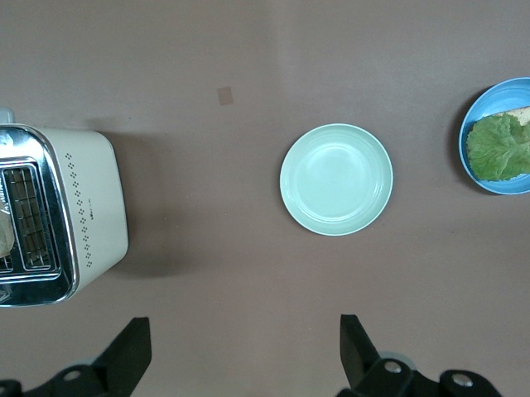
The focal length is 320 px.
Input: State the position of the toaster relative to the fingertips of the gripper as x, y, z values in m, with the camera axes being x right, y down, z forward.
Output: (-0.254, -0.066, 0.326)
